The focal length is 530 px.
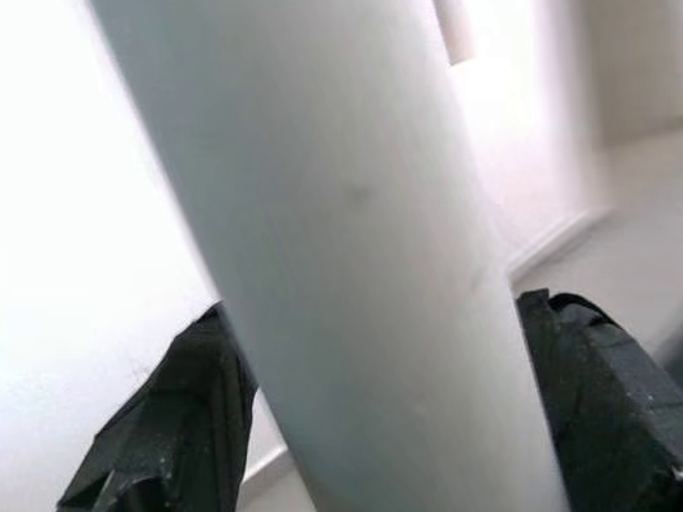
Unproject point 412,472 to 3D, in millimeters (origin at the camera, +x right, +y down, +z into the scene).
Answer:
(8, 24, 60)

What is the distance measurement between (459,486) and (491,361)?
0.015m

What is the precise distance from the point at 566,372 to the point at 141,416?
0.188ft

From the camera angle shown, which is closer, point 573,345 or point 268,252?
point 268,252

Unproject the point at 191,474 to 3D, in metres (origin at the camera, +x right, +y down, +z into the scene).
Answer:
(-0.018, 0.026, 0.063)

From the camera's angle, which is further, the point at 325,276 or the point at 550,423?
the point at 550,423

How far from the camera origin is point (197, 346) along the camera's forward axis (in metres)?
0.076

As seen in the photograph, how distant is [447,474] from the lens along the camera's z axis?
6.0 cm

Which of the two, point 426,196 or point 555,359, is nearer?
point 426,196

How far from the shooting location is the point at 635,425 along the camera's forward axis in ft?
0.197

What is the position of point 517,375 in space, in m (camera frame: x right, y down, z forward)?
(0.022, 0.015, 0.064)

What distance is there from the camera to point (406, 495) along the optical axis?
61mm

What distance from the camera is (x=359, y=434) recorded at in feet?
0.195

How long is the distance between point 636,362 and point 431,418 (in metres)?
0.030

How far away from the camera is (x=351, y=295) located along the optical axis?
52 mm

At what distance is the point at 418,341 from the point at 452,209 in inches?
0.57

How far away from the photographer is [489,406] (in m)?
0.061

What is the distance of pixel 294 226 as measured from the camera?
5.5 cm

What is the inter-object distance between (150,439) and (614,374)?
0.186ft

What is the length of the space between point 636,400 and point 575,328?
1.7 cm

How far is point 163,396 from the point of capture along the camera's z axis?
6.8 centimetres
